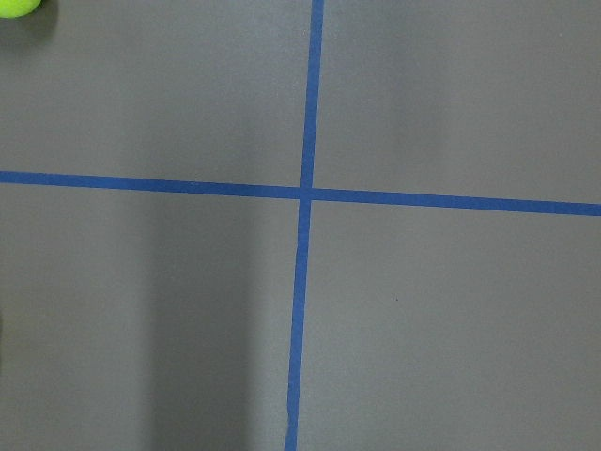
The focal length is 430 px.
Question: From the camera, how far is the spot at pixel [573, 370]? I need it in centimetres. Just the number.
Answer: 36.0

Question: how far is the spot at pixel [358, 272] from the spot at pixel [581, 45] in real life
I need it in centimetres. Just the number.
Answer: 26.5

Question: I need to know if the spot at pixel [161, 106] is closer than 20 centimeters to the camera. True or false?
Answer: False.

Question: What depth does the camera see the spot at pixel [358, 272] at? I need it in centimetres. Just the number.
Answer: 36.3

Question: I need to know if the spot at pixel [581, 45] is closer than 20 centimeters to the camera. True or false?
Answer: False.

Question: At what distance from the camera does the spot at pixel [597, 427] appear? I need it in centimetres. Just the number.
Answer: 36.0

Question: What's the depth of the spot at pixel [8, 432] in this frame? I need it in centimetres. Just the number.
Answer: 37.0

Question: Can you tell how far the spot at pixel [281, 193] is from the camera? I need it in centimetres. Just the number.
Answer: 36.3

